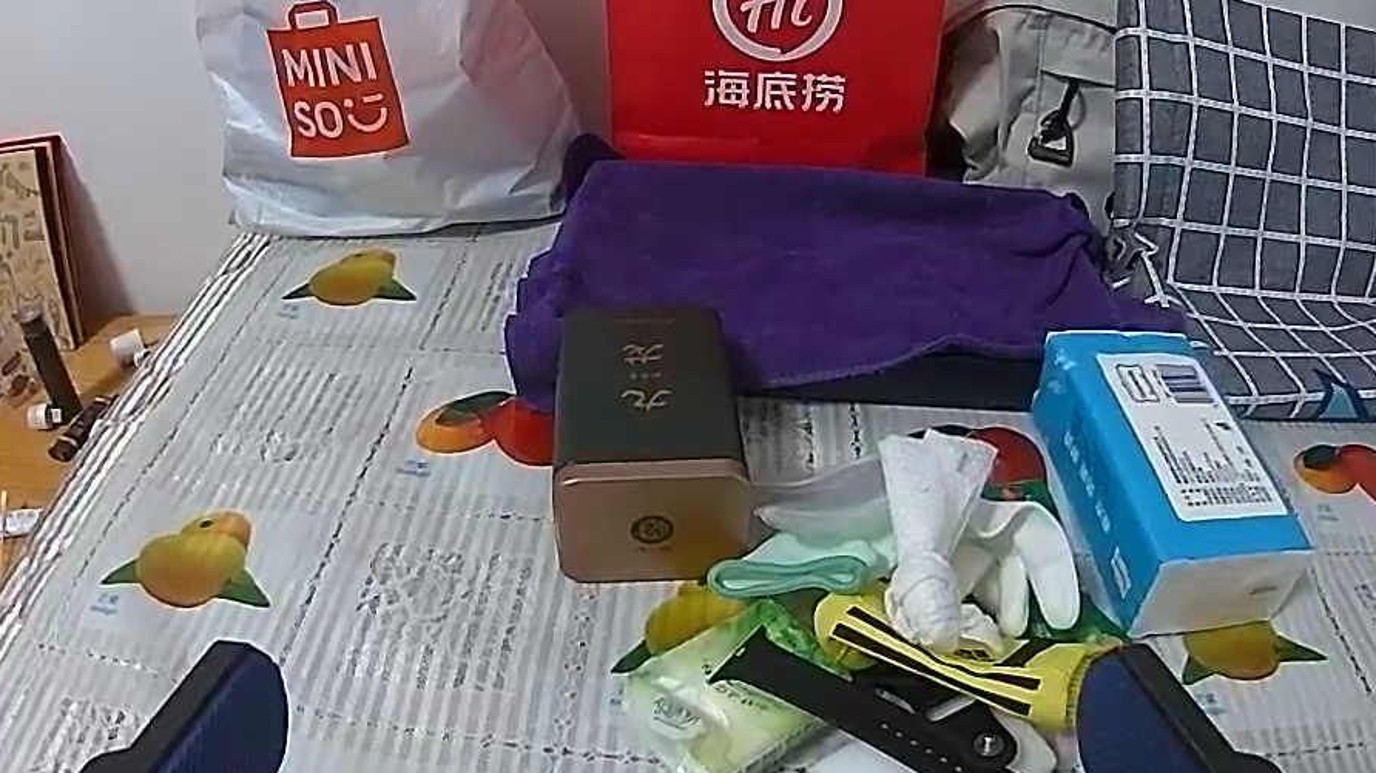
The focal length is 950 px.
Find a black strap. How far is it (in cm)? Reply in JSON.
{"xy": [903, 722], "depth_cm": 31.6}
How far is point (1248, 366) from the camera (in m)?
0.504
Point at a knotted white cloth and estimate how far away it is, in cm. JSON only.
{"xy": [934, 529], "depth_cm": 33.4}
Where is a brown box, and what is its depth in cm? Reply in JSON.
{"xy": [648, 445], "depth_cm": 38.8}
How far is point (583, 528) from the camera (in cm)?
38.9
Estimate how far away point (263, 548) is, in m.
0.414
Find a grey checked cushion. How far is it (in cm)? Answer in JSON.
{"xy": [1257, 175], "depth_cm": 57.0}
